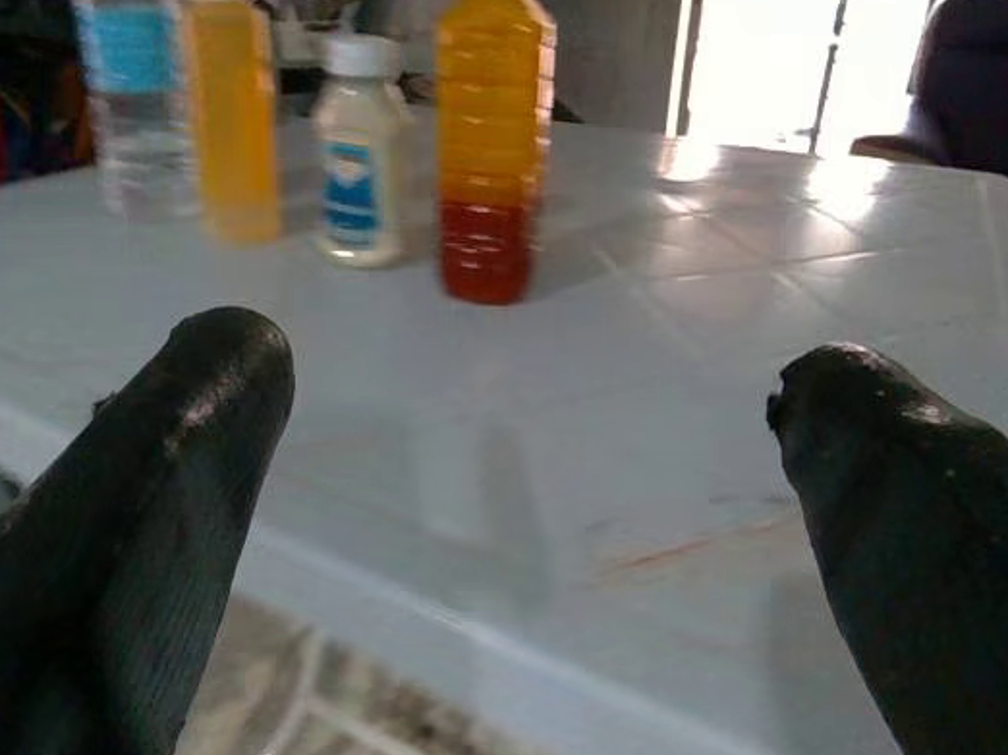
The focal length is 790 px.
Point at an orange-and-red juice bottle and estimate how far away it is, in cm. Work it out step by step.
Pixel: (489, 112)
Opposite edges: (437, 113), (551, 113)
Apparent span = 551 - 437 = 114 px
Physical span ≈ 6.0 cm
Distance = focal length × physical span / apparent span = 790 × 6.0 / 114 = 41.6 cm
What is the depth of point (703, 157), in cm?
81.0
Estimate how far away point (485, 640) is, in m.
0.23
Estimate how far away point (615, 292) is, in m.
0.47
